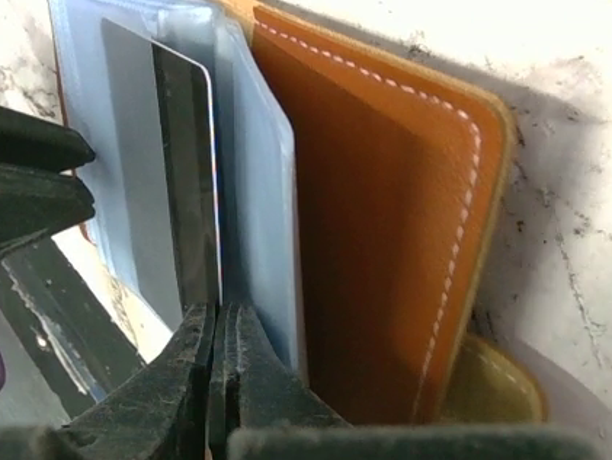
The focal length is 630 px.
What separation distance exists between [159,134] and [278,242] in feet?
0.16

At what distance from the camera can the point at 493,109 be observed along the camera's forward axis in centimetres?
9.2

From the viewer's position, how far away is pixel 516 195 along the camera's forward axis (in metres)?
0.10

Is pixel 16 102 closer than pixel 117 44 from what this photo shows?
No

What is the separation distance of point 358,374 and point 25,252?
0.25 meters

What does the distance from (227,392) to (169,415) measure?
0.038 ft

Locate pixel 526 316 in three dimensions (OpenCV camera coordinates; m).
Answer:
(0.036, 0.014, 0.106)

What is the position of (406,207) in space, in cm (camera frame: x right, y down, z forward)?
(1.7, -0.4, 10.9)

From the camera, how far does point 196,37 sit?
13.3 cm

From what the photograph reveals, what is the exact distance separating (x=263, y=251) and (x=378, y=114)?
0.121 feet

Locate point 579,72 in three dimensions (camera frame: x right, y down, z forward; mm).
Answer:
(36, -21, 87)

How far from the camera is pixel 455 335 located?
0.11m

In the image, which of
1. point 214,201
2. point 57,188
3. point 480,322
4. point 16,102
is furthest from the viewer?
point 16,102

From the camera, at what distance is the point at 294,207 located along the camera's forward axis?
0.11m

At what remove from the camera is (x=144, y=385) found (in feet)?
0.30

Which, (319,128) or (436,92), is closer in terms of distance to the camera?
(436,92)

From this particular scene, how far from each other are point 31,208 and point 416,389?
0.362ft

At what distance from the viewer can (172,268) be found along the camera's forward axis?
0.546ft

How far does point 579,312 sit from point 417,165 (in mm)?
33

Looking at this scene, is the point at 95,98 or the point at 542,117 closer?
the point at 542,117

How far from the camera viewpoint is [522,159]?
0.320ft

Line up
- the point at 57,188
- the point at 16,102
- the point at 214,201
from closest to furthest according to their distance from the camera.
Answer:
the point at 214,201 → the point at 57,188 → the point at 16,102

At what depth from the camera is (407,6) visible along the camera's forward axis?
0.340 ft
